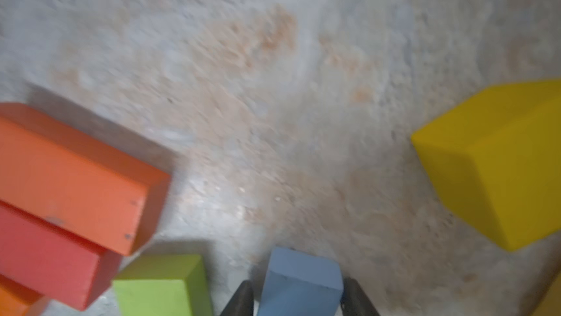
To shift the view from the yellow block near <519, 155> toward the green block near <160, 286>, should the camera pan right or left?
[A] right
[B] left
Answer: [B] left
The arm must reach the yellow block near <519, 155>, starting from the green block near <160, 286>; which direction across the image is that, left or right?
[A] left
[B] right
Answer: [B] right
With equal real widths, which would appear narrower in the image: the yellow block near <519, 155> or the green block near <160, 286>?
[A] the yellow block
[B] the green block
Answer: [B] the green block
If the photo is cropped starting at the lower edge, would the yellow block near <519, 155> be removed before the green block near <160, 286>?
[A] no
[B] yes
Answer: [A] no
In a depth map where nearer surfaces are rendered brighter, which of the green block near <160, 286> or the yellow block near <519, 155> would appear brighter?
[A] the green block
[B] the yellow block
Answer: [B] the yellow block
